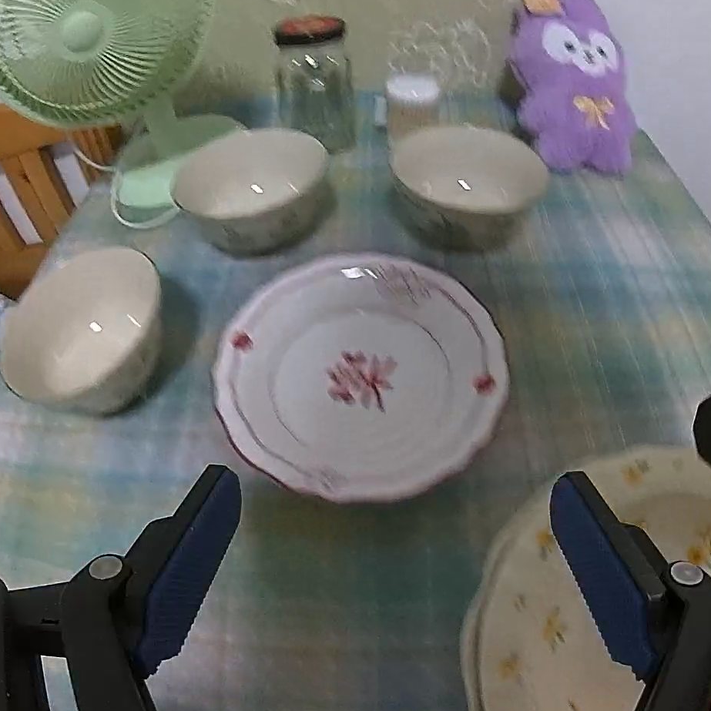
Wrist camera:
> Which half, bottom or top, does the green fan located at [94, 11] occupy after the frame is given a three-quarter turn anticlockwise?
Top
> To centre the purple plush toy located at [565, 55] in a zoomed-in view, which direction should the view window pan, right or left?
Right
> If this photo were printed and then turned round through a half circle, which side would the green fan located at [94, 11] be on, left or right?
Right
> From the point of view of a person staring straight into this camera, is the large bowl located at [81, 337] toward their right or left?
Right
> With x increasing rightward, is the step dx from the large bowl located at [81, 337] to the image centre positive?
Yes
